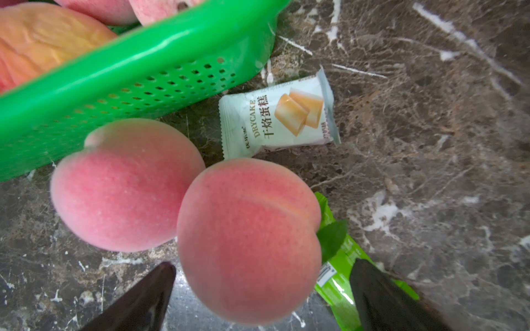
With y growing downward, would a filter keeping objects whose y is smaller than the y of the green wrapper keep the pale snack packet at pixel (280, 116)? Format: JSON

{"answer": "yes"}

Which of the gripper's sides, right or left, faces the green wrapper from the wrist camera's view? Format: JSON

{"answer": "right"}

